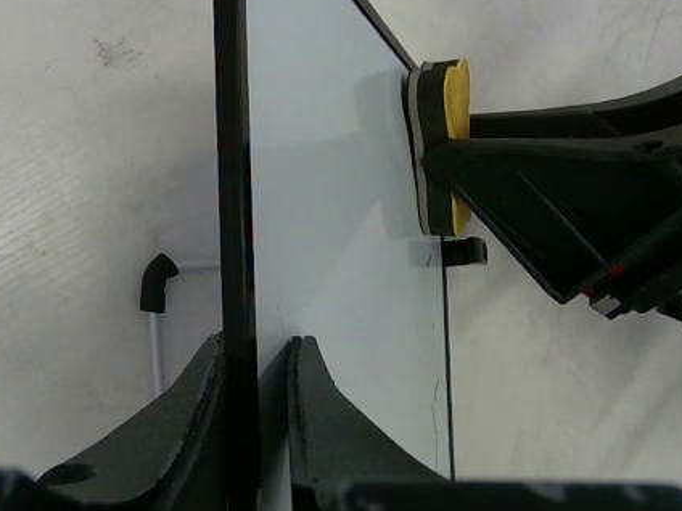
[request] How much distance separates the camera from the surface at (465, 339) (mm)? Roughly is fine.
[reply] 351
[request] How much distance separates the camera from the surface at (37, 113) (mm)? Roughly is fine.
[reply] 253
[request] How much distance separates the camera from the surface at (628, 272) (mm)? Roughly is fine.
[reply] 250
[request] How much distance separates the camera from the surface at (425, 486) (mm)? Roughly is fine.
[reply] 34
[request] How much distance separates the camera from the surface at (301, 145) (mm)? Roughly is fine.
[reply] 154
